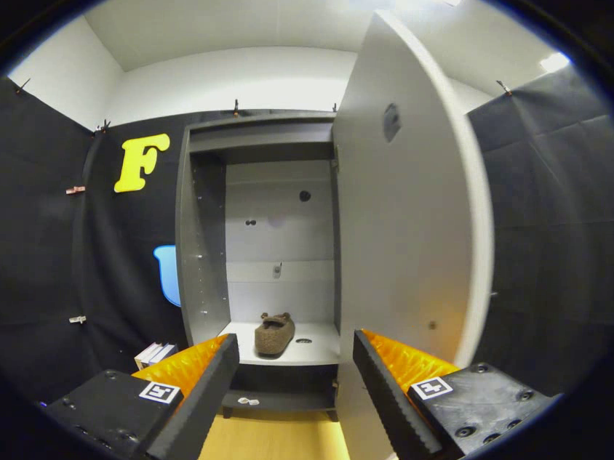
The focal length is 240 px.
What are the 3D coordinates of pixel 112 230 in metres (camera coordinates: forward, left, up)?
(0.879, 0.944, 0.002)

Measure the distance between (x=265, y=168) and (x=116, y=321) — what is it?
109.4 cm

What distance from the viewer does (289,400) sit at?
0.497 meters

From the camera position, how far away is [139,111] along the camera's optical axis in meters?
0.989

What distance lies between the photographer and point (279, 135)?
0.514 metres

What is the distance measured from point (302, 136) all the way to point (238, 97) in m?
0.834

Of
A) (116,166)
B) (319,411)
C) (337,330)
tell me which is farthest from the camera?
(116,166)

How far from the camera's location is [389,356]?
10.6 cm

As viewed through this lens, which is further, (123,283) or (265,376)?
(123,283)

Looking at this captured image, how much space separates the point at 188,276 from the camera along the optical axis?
0.498m

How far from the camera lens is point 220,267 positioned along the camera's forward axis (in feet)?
2.279

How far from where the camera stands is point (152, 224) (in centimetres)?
93.1

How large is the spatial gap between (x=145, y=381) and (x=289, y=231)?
27.26 inches

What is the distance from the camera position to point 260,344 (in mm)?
481

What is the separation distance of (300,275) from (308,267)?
0.039 meters

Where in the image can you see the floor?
[276, 450]

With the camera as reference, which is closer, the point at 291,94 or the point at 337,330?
the point at 337,330

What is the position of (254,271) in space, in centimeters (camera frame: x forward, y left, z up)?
(74.4, 16.7, -15.3)
